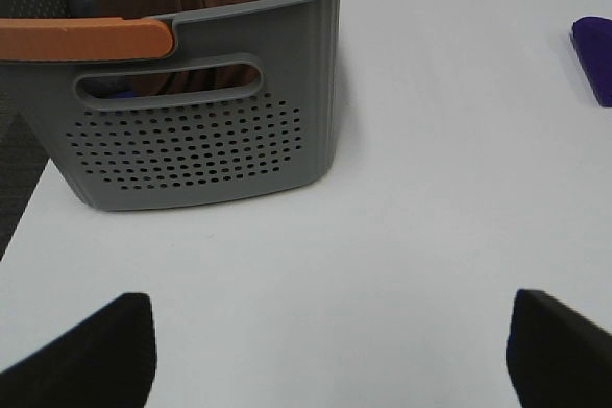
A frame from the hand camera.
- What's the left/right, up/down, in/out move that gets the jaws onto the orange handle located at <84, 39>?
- left: 5.4 in, up: 1.9 in and forward: 8.2 in
